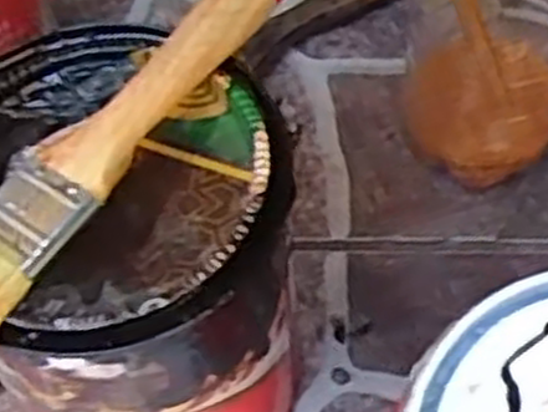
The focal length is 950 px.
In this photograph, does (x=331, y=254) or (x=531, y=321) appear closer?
(x=531, y=321)

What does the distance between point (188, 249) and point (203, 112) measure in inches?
1.70

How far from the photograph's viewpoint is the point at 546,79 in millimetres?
376

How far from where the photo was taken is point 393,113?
0.42m

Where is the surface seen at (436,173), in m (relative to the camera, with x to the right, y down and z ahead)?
(0.069, -0.014, 0.400)

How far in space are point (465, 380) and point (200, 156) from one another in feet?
0.30

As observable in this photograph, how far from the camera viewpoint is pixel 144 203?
249mm

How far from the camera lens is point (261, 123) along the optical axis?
9.64 inches

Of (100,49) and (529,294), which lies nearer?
(529,294)

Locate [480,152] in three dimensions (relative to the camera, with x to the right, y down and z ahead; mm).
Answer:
(82, -21, 376)

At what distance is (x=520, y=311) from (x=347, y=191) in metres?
0.18

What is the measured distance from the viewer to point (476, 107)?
0.38m

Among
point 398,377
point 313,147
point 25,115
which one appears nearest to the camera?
point 25,115

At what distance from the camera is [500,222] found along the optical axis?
38.8cm

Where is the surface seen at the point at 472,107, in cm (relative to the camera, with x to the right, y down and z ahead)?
(7.9, -3.9, 37.9)

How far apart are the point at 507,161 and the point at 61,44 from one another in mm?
188

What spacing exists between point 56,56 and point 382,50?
20.8 cm

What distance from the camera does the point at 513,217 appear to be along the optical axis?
389mm

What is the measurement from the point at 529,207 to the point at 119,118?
209 mm

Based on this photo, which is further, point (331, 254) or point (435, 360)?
point (331, 254)

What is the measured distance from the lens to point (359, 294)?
37.4 centimetres

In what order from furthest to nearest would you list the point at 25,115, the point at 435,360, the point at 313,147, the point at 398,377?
the point at 313,147, the point at 398,377, the point at 25,115, the point at 435,360

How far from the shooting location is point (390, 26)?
0.45 m
